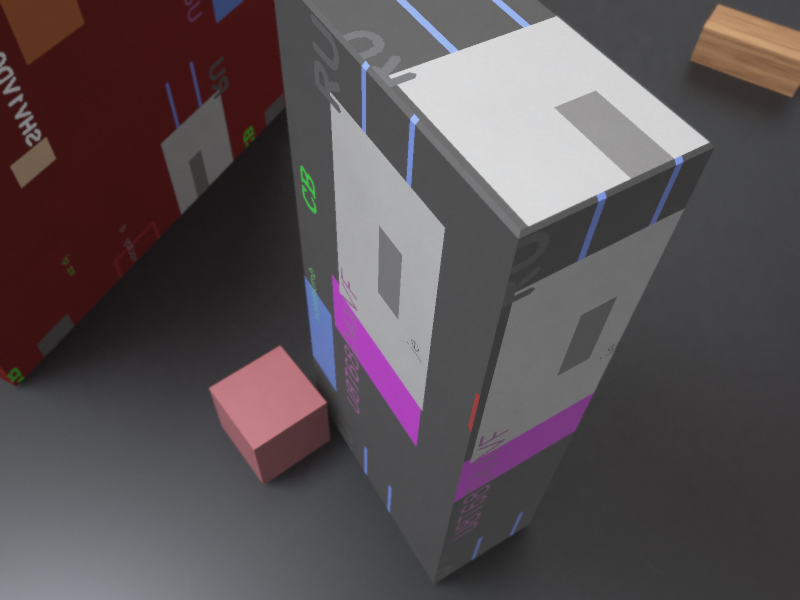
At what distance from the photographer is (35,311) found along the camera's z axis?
0.287 metres

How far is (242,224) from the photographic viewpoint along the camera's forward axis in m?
0.349

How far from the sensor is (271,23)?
354 millimetres

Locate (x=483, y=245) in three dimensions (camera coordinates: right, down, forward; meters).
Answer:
(0.014, -0.009, 0.122)

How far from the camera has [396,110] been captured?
13.0 centimetres

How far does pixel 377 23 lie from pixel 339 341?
0.366 ft

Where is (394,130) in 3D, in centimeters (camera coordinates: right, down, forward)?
(-0.1, -3.0, 13.4)

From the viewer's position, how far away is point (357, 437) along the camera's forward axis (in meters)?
0.265

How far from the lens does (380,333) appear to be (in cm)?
19.1

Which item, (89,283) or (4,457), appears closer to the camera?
(4,457)

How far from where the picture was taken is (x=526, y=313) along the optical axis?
0.436 ft

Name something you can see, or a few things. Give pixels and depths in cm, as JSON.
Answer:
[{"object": "cube", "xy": [271, 413], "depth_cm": 25.9}]

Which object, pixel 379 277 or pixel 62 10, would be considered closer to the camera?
pixel 379 277

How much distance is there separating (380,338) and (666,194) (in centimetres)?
8.6

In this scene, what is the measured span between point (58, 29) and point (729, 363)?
0.281m

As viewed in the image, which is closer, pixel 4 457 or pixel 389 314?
pixel 389 314

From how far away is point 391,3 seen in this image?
0.145 m

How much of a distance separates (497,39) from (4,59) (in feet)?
0.549
